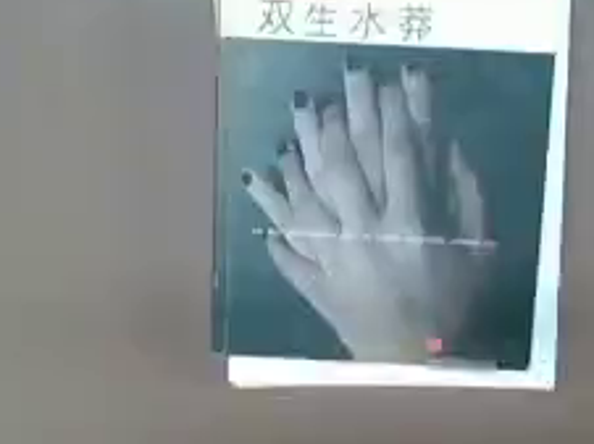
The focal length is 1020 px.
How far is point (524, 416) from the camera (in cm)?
58.1
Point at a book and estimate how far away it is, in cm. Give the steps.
Position in the image: (390, 161)
Edges: (217, 147), (564, 151)
Apparent size = √((564 - 217)² + (151 - 147)²) = 347 px
Physical size ≈ 17.2 cm
Distance = focal length · physical size / apparent size = 1020 · 17.2 / 347 = 50.6 cm
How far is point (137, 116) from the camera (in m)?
0.557
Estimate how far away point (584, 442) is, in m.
0.582
